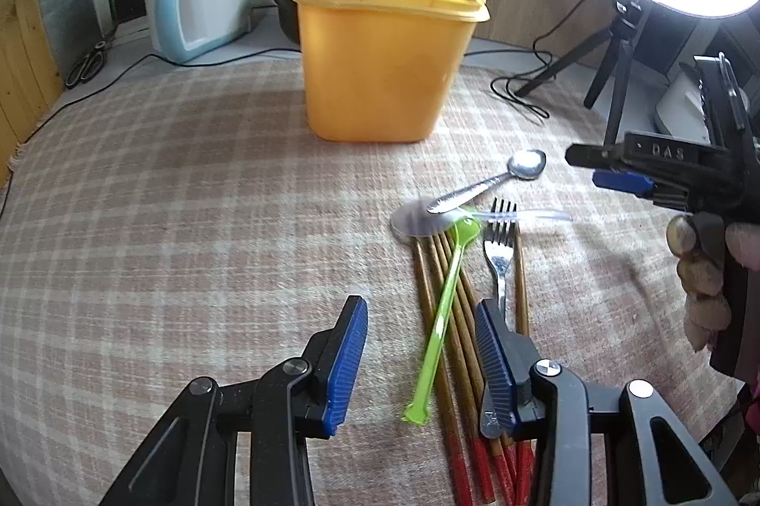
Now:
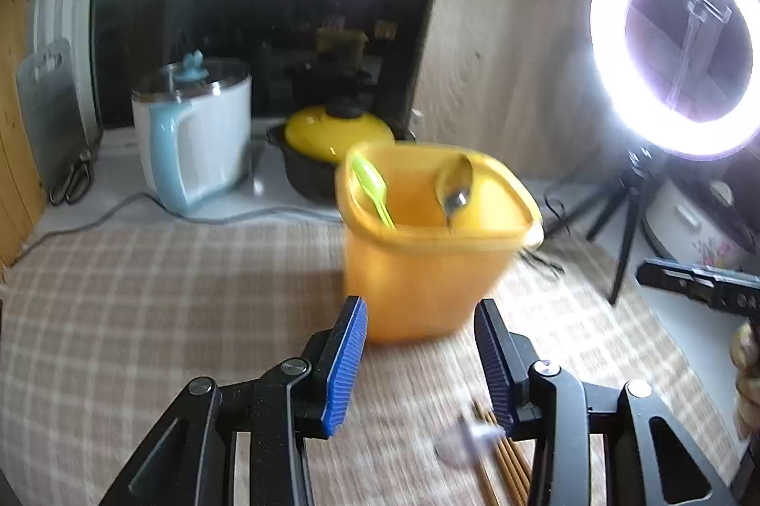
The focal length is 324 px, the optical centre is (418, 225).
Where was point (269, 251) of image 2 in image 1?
[252, 78]
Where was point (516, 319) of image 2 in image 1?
[488, 145]
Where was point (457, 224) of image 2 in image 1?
hidden
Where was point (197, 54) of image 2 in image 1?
out of view
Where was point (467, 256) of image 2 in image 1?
[398, 21]
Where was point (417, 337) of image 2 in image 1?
[373, 140]
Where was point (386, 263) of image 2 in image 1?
[321, 27]
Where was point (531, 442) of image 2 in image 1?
[481, 264]
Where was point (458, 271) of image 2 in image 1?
[393, 40]
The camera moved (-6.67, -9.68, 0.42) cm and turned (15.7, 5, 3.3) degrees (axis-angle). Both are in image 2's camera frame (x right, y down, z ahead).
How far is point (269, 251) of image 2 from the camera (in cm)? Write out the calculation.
Match in image 1: (252, 78)
Lens distortion: too large to triangulate
Estimated depth: about 31.8 cm
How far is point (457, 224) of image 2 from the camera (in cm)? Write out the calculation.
Match in image 1: hidden, so can't triangulate
Estimated depth: about 29.3 cm
